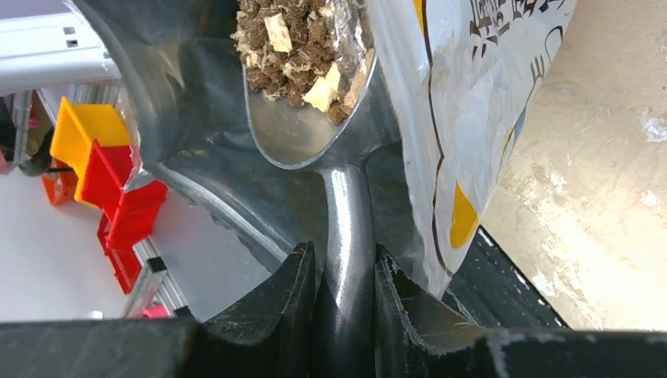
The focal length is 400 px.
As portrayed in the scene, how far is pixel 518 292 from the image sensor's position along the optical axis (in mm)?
333

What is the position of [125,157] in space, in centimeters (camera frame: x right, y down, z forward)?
(-34.1, -5.2, 66.8)

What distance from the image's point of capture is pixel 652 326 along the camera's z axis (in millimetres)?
276

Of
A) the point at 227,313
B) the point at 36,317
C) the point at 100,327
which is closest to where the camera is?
the point at 100,327

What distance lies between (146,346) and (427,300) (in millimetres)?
70

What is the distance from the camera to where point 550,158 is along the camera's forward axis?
12.07 inches

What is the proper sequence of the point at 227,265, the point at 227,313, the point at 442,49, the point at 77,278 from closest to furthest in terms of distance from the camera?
the point at 227,313 → the point at 442,49 → the point at 227,265 → the point at 77,278

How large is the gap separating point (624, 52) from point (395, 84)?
25.5 cm

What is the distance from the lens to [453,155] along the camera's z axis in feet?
0.425

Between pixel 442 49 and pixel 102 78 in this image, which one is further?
pixel 102 78

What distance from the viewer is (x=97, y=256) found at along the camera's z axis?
2390 mm

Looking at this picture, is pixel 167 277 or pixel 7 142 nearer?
pixel 167 277

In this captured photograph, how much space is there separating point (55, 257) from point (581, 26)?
8.802 feet

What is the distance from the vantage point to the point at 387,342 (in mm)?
91

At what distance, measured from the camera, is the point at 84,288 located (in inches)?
88.35

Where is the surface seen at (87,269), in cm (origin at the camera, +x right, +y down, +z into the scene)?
(-141.6, 46.5, 231.7)

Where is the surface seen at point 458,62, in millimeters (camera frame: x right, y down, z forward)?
(39, -39, 124)

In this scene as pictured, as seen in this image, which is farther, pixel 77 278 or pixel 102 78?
pixel 77 278

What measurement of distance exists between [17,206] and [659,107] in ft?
9.558

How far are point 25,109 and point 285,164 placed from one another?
1.481 meters

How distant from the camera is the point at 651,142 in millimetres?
264

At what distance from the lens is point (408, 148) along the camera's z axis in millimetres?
107

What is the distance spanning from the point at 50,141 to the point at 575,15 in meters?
1.704
